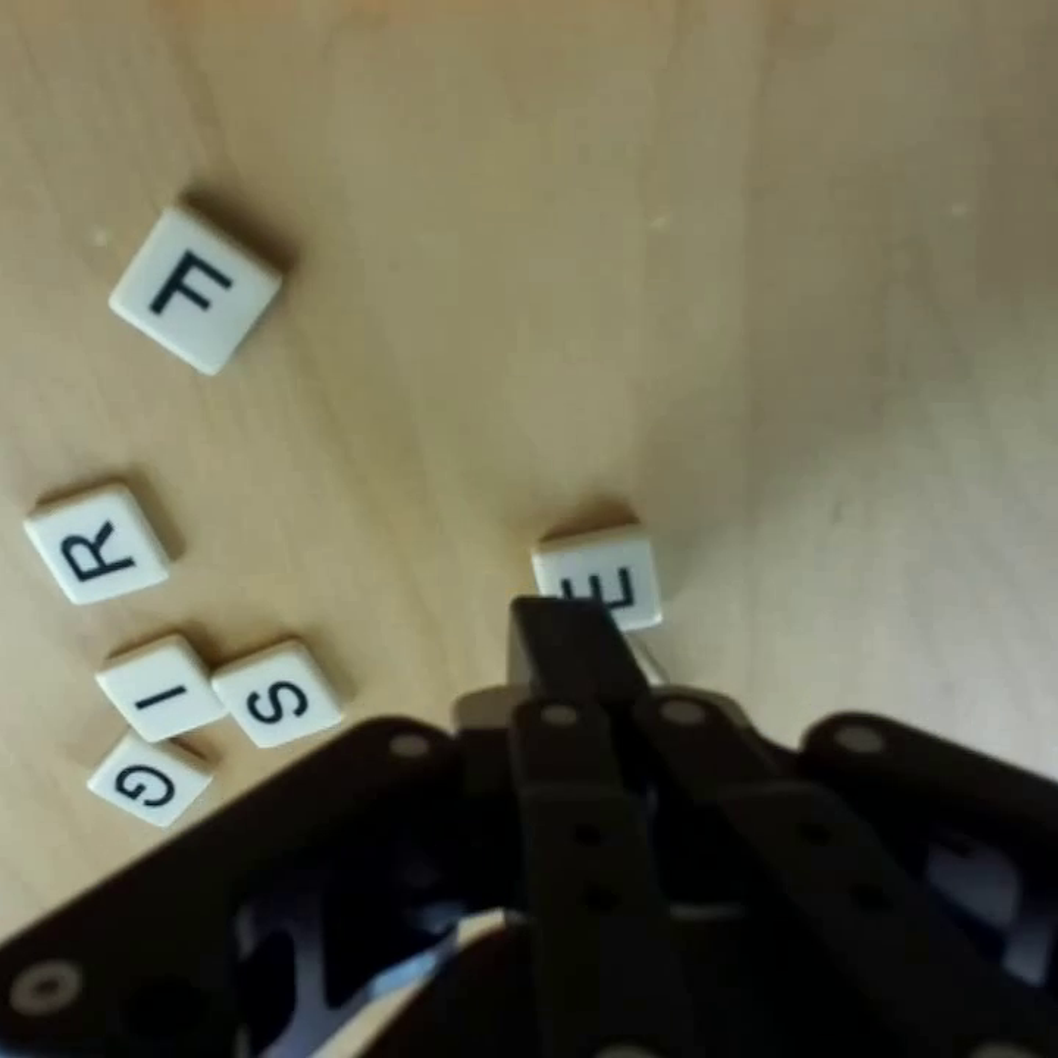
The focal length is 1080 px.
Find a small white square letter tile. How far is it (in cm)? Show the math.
Position in the image: (93, 538)
Edges: (73, 497), (121, 594)
Size in the image = sqrt((121 - 73)**2 + (594 - 497)**2) = 108 px
True size ~ 1.9 cm
Depth = focal length * true size / size in the image = 1080 * 1.9 / 108 = 19.0 cm
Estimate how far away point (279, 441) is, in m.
0.172
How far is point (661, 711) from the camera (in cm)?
12.8
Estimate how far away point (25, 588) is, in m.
0.191
